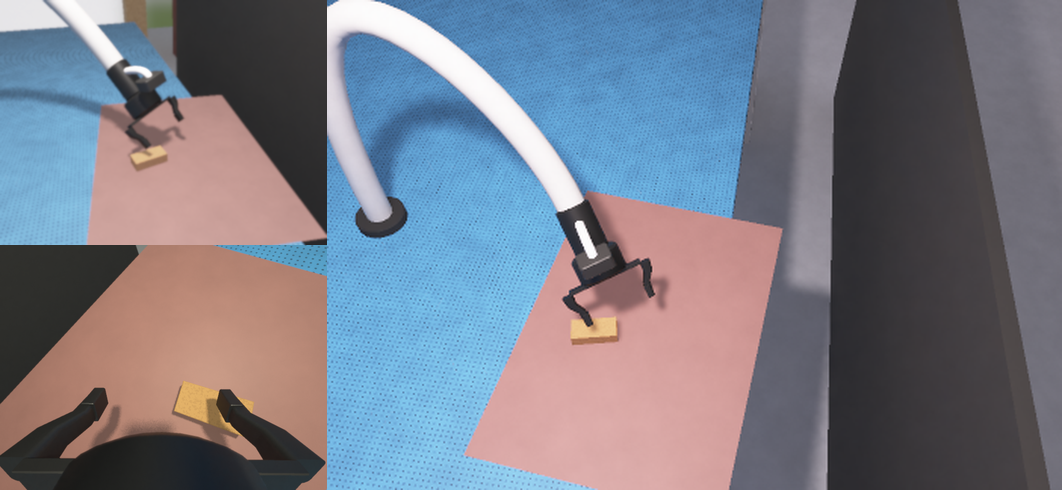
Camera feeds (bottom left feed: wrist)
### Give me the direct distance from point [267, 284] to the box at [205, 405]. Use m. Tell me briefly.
About 0.205 metres.

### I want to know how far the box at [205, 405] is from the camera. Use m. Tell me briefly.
Looks like 0.140 metres.

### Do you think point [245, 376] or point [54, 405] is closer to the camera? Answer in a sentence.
Point [245, 376] is closer.

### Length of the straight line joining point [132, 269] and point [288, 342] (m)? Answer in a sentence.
They're about 0.290 metres apart.

